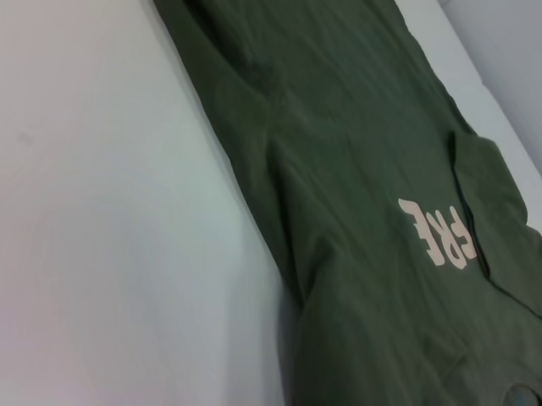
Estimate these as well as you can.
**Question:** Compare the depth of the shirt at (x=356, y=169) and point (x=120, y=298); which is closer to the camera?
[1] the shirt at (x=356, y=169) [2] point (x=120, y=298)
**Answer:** 2

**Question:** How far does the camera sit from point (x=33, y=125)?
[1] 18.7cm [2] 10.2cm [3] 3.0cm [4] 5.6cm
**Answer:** 1

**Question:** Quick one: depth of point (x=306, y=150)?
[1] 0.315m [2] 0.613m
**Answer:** 1

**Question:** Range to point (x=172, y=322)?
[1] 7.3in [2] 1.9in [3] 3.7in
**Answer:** 1

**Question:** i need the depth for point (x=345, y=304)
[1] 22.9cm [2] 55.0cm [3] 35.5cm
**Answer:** 1

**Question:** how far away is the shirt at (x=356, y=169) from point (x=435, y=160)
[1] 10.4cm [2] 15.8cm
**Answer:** 2

